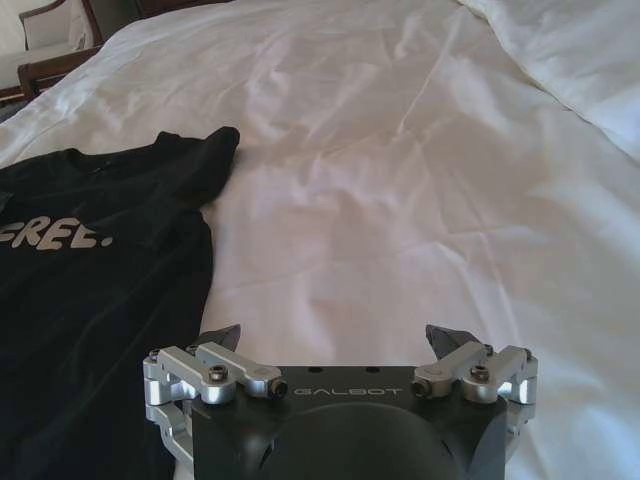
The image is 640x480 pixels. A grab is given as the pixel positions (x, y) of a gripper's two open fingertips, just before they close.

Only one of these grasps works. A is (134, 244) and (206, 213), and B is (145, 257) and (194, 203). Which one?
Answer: B

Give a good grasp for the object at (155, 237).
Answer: [[137, 256], [192, 200]]

